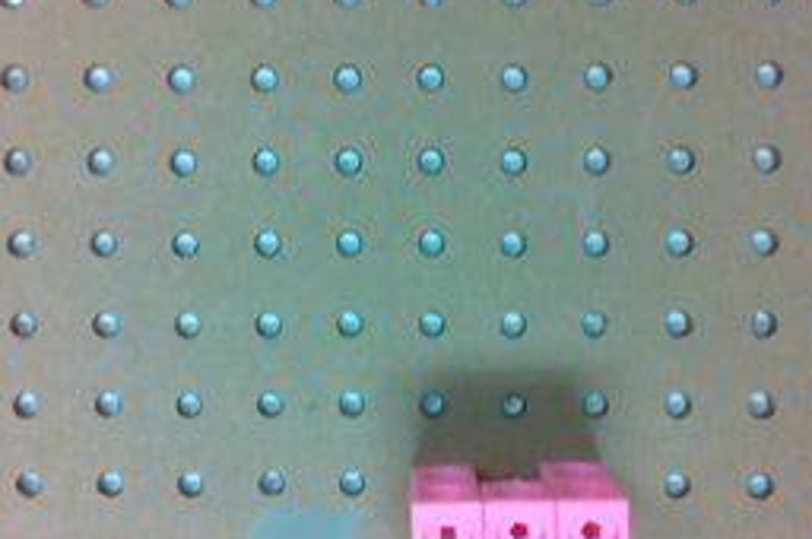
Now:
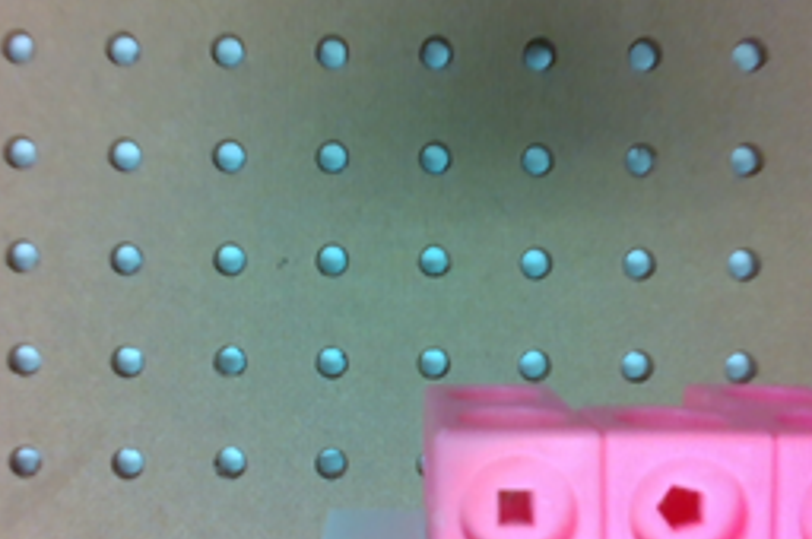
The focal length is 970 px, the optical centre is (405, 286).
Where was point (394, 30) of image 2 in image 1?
[398, 225]
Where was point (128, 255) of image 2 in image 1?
[190, 400]
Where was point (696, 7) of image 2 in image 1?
[637, 206]
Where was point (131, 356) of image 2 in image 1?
[193, 479]
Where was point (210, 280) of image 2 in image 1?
[255, 421]
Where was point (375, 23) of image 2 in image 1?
[383, 220]
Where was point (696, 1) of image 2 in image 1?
[637, 201]
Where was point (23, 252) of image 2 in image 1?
[108, 398]
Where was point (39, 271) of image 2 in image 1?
[121, 414]
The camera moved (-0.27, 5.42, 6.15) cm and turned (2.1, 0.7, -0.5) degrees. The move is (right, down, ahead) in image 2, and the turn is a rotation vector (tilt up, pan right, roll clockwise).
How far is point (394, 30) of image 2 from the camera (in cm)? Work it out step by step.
In image 1: (398, 225)
Lens distortion: small
Without the rotation = (398, 225) rotated by (-2.1, -0.7, 0.5) degrees = (387, 261)
Disparity in y = 261 - 30 = 231 px
Pixels from centre = 261 - 286 = -25 px
Depth = (focal length * move down - pixels from centre * move ahead) / disparity = (970 * 5.42 - (-25) * 6.15) / 231 = (5257.4 - (-153.75)) / 231 = 5411.15 / 231 = 23.4 cm
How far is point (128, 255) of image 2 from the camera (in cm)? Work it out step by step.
In image 1: (190, 400)
Lens distortion: small
Without the rotation = (190, 400) rotated by (-2.1, -0.7, 0.5) degrees = (175, 435)
Disparity in y = 435 - 255 = 180 px
Pixels from centre = 435 - 286 = 149 px
Depth = (focal length * move down - pixels from centre * move ahead) / disparity = (970 * 5.42 - 149 * 6.15) / 180 = (5257.4 - 916.35) / 180 = 4341.05 / 180 = 24.1 cm
